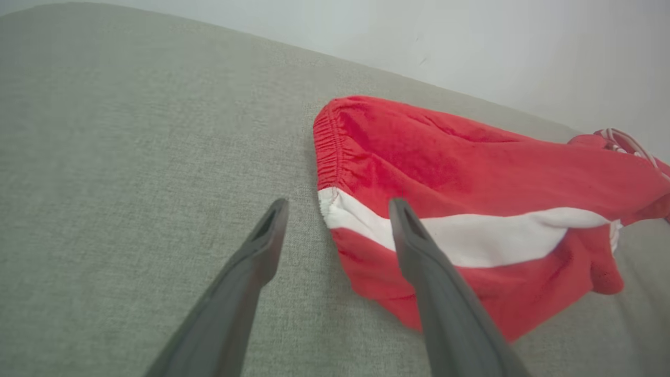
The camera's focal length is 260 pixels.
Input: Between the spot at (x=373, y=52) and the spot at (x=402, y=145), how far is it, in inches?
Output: About 17.2 in.
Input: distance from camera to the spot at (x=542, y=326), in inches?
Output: About 6.6 in.
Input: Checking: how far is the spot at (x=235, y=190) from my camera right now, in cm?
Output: About 16.3 cm.
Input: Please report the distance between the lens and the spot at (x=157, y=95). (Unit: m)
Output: About 0.197 m.
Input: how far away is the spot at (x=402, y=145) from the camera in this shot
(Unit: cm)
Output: About 17.9 cm.
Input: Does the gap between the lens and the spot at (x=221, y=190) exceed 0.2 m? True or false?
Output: False.
